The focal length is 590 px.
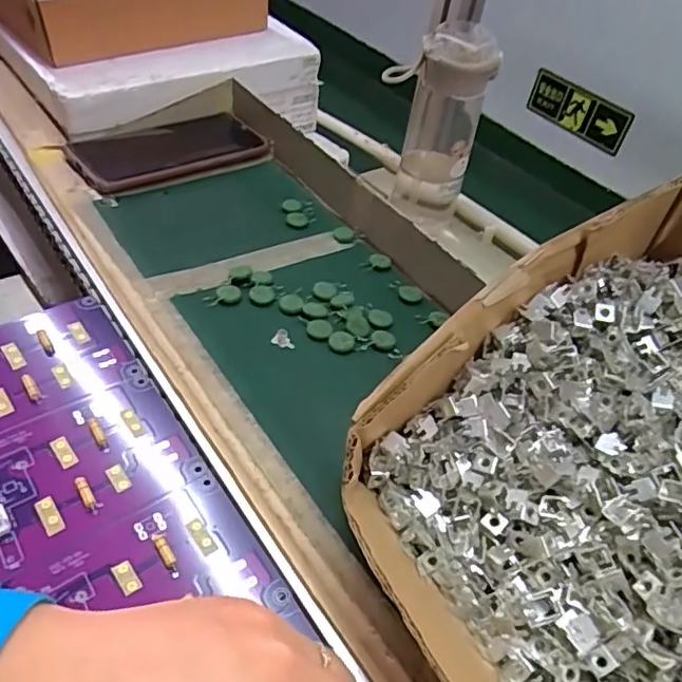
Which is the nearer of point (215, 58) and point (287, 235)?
point (287, 235)

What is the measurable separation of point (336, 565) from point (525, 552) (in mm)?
89

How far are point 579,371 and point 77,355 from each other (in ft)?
0.977

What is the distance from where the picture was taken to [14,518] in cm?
29.5

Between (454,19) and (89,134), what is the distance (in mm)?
398

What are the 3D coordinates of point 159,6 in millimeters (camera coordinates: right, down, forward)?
(-185, -342, 601)

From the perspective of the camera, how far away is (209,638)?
19.4cm

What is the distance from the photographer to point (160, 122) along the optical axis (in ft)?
1.883

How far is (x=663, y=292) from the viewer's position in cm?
32.0

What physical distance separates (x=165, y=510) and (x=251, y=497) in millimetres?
45

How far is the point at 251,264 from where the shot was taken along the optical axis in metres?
0.436

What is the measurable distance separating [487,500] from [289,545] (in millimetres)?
99

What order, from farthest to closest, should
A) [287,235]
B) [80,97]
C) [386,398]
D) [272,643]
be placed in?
[80,97] → [287,235] → [386,398] → [272,643]

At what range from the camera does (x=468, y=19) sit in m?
0.636

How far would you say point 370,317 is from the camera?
41.2 cm

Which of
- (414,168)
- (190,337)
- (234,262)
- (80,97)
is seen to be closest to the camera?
(190,337)

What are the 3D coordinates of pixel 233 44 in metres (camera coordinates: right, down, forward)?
(-0.121, -0.334, 0.662)

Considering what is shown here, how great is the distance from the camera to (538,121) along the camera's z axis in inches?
84.26

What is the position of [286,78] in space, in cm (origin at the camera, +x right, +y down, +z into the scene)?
(-6.0, -29.1, 65.2)

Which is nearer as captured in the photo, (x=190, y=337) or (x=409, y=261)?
(x=190, y=337)

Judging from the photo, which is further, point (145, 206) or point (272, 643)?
point (145, 206)

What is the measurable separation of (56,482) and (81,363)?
85 mm

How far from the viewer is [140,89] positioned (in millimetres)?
559
